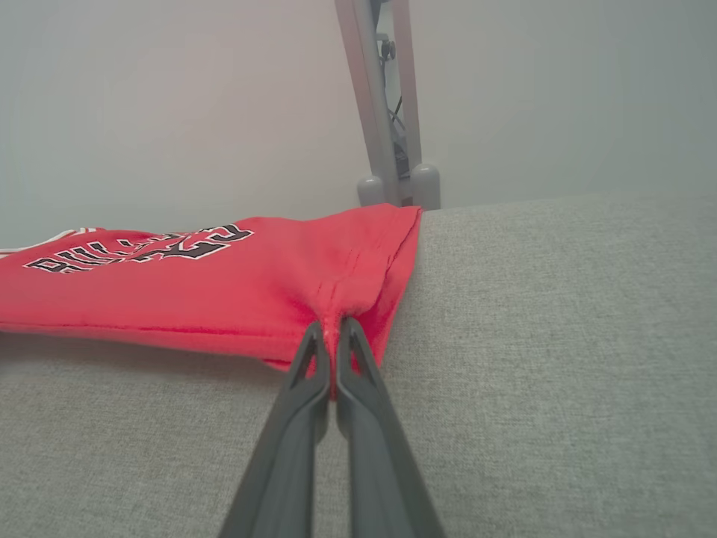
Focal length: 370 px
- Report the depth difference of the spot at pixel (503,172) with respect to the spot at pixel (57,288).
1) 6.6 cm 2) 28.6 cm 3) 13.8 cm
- 2) 28.6 cm
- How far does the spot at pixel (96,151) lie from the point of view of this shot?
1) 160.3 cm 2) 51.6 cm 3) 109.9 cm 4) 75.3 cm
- 2) 51.6 cm
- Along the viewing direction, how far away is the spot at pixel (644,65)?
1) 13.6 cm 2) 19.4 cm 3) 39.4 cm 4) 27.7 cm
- 3) 39.4 cm
